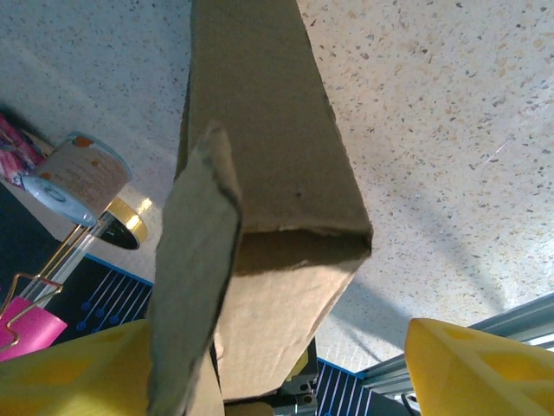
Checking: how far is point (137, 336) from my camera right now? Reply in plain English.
It's roughly 0.080 meters from the lens.

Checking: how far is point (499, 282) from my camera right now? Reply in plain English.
It's roughly 0.269 meters from the lens.

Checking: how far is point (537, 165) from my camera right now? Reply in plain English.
It's roughly 0.179 meters from the lens.

